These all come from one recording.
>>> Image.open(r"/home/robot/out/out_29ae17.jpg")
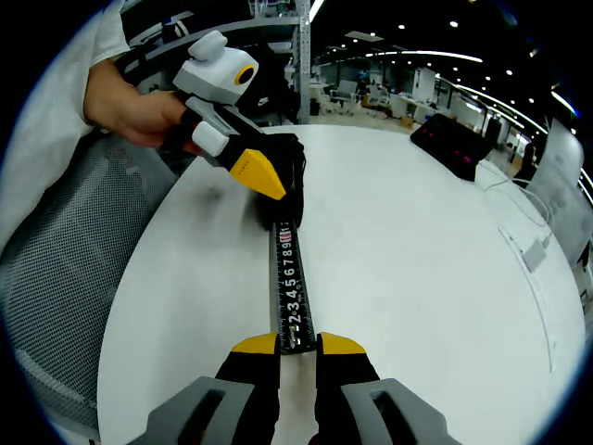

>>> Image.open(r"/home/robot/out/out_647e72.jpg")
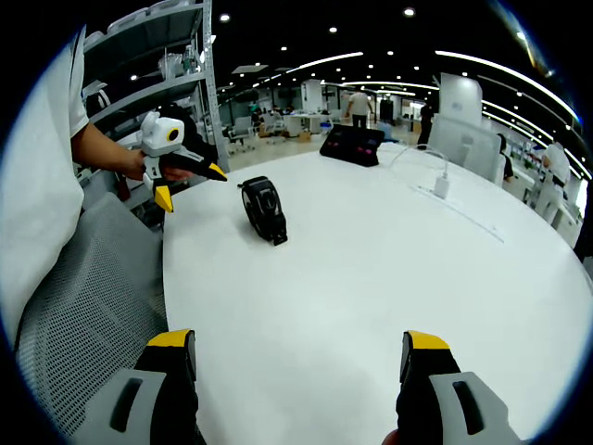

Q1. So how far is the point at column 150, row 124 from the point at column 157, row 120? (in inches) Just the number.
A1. 0.6

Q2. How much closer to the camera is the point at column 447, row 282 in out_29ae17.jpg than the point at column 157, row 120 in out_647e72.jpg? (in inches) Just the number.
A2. 2.8

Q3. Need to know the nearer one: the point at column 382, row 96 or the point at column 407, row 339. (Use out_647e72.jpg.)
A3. point at column 407, row 339

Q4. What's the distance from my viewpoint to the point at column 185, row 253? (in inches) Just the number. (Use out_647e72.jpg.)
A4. 11.6

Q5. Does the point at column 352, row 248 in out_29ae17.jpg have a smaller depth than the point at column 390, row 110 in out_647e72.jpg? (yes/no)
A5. yes

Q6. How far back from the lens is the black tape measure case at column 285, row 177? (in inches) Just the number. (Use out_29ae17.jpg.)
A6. 7.0

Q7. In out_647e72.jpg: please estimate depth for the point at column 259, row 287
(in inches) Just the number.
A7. 9.1

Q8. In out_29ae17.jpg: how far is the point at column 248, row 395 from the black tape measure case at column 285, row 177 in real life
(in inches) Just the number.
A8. 6.7

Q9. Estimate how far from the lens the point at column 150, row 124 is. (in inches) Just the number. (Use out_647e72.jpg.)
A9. 8.8

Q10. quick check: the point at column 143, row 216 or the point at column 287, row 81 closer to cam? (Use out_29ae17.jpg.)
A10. point at column 143, row 216

